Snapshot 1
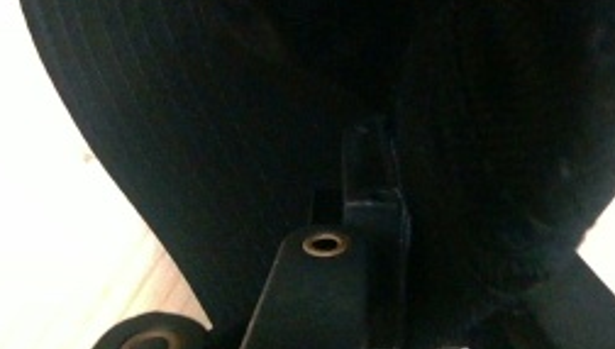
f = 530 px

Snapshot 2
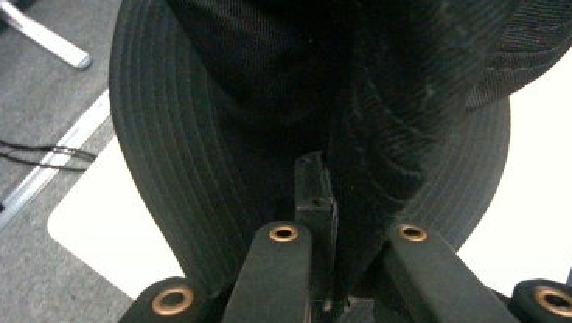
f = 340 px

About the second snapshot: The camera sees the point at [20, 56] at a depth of 142 cm.
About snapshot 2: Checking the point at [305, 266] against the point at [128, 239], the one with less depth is the point at [305, 266].
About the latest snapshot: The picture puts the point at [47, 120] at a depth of 129 cm.
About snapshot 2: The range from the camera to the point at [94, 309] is 103 cm.
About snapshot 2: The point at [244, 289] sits 6 cm from the camera.
